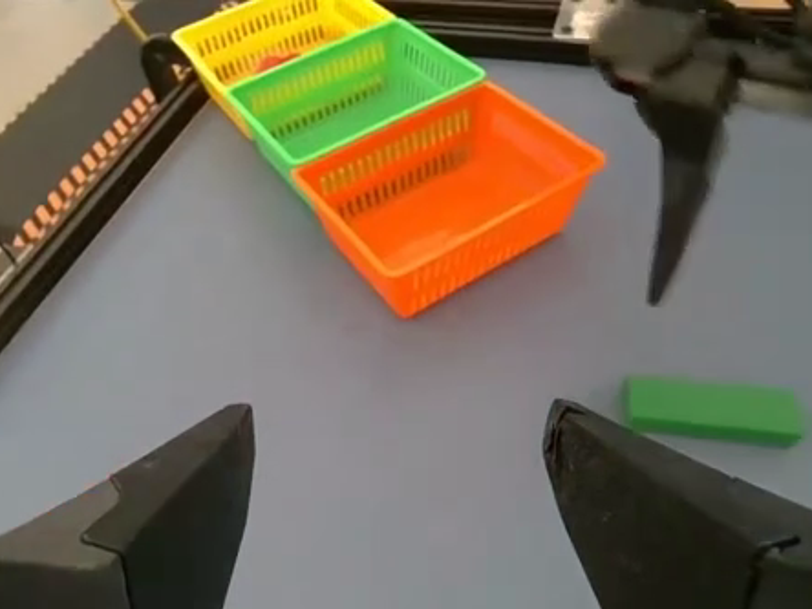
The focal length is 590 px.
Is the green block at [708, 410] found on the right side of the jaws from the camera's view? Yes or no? Yes
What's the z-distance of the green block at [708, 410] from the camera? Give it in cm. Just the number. 28.3
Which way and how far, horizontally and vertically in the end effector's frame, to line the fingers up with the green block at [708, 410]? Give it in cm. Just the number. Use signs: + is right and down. 16.4, 7.5
